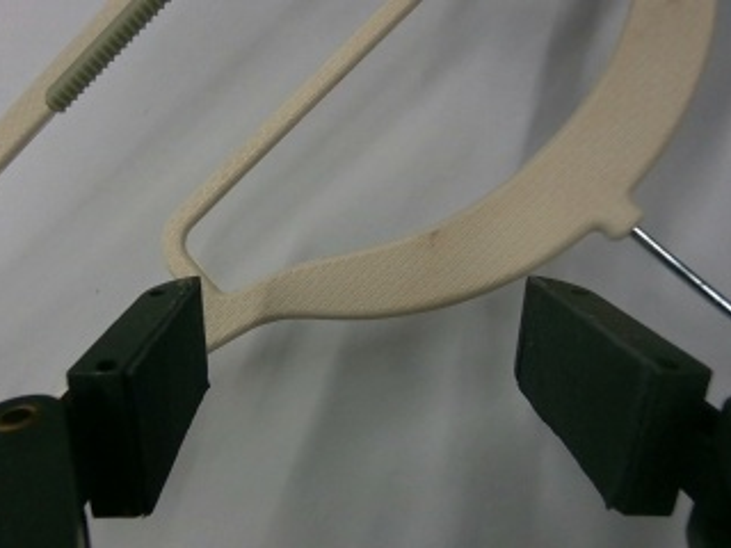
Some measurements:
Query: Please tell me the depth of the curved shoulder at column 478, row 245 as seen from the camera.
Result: 92 mm
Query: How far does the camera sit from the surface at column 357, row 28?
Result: 191 mm
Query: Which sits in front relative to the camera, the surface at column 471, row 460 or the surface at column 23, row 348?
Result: the surface at column 471, row 460
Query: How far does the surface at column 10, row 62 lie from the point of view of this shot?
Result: 270 mm
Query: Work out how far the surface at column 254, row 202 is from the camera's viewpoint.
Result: 167 mm
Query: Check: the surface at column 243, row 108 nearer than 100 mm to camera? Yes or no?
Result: no
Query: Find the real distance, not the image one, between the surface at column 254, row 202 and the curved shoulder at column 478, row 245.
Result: 97 mm
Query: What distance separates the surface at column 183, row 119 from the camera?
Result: 199 mm
